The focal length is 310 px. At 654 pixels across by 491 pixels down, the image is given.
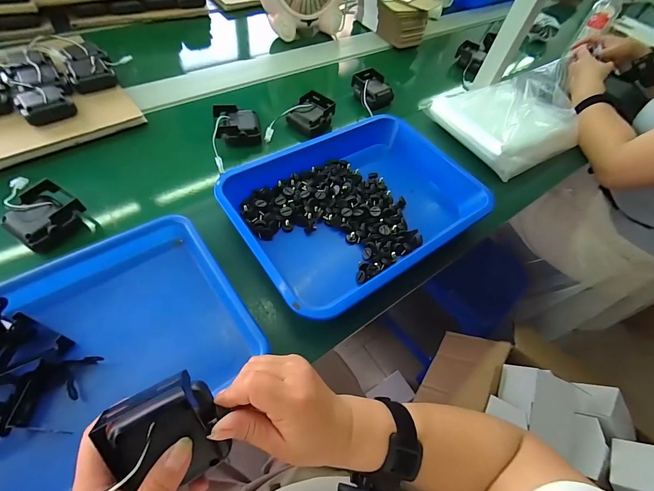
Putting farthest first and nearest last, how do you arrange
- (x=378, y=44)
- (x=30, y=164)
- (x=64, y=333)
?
1. (x=378, y=44)
2. (x=30, y=164)
3. (x=64, y=333)

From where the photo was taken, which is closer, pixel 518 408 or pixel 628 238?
pixel 518 408

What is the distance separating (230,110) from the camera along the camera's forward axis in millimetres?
553

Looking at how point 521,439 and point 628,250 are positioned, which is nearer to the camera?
point 521,439

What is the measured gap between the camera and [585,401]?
2.001 feet

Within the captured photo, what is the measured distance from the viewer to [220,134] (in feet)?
1.76

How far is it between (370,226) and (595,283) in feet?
2.38

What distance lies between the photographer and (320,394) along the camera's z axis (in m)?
0.25

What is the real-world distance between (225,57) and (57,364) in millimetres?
912

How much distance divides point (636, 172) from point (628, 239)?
0.20 meters

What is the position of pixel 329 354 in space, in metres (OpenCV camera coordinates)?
(0.006, 0.219, 0.616)

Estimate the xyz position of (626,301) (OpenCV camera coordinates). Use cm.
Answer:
(75.8, 14.0, 77.2)

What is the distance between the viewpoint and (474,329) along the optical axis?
2.519 feet

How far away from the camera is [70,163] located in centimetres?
51.1

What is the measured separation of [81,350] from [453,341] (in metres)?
0.77

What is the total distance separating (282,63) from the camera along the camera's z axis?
2.588 feet

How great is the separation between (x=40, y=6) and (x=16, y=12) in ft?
0.15

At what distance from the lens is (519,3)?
584mm

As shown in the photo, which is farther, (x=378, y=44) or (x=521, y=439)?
(x=378, y=44)

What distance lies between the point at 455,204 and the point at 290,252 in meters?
0.29

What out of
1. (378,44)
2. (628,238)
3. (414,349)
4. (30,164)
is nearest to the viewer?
(30,164)

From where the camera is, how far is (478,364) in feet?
2.40

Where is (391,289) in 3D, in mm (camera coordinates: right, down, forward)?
(92, 62, 432)
